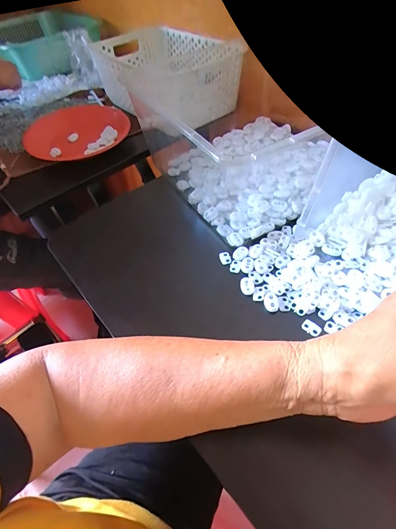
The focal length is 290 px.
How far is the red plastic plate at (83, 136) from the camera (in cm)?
59.4
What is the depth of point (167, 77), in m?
0.593
